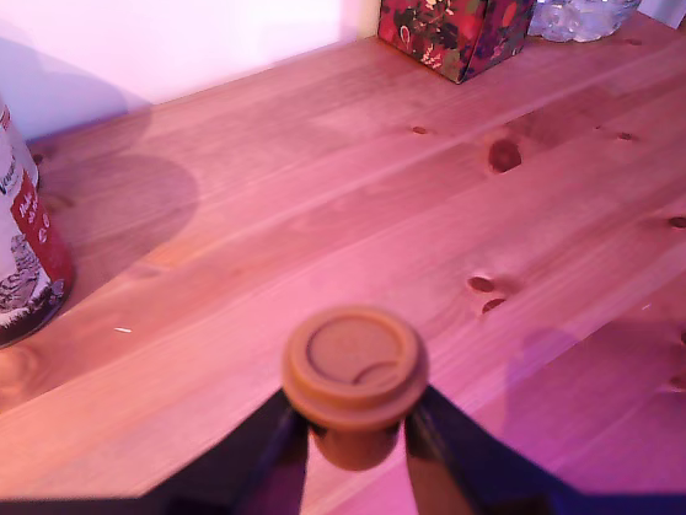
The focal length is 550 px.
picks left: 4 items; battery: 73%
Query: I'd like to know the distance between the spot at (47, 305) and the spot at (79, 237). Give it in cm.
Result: It's about 6.9 centimetres.
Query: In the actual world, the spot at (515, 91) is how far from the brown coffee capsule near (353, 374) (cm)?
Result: My estimate is 47.9 centimetres.
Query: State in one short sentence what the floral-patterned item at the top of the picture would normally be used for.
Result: It looks like a box, which is normally used for holding things.
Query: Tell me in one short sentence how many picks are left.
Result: There are 4 items left to pick.
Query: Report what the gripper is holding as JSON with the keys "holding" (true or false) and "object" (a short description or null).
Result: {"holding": true, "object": "small orange-brown object with a round, lid-like top"}
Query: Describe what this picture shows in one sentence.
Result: A gripper with dark fingers holds a small orange-brown object with a round, lid-like top above a wooden surface, with a printed cylindrical container, a floral-patterned box and a clear object near the edges.
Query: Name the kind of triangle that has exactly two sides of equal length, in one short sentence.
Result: It is an isosceles triangle.
